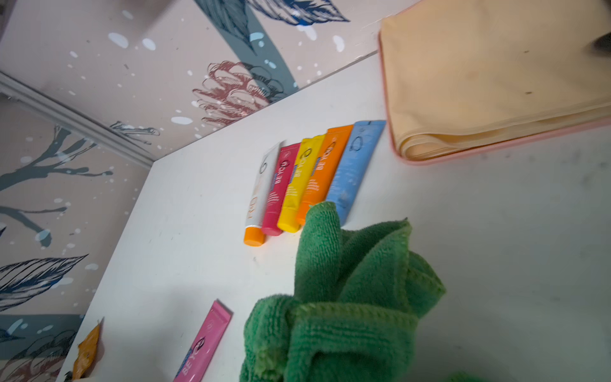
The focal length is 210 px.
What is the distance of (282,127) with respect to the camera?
39.8 centimetres

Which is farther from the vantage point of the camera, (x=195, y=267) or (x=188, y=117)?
(x=188, y=117)

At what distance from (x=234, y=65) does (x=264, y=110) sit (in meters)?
0.096

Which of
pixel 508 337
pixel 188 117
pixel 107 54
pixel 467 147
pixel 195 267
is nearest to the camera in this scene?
pixel 508 337

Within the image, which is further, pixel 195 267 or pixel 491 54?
pixel 195 267

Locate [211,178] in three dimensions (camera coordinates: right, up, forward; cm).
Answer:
(-19.8, 2.5, 45.3)

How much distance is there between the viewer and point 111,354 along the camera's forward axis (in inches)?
16.52

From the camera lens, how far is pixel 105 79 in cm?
48.8

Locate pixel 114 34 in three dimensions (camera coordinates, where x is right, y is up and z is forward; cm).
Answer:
(-35.9, 27.5, 40.1)

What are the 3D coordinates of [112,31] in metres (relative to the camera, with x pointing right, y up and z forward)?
(-0.358, 0.277, 0.396)

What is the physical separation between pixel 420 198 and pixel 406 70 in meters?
0.155

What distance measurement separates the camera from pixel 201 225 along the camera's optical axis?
40.1 cm

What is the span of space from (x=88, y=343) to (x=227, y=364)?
0.474m

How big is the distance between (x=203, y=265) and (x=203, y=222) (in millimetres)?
80

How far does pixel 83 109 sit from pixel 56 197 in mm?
229

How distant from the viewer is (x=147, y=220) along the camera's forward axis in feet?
1.797

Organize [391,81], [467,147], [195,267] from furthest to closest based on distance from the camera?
[195,267], [391,81], [467,147]

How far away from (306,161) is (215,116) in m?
0.361

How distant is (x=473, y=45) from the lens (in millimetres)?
228

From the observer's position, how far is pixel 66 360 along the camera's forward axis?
1.715ft

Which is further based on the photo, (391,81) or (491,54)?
(391,81)

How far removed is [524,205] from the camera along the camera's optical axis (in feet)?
0.557

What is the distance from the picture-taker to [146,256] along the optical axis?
0.477 meters
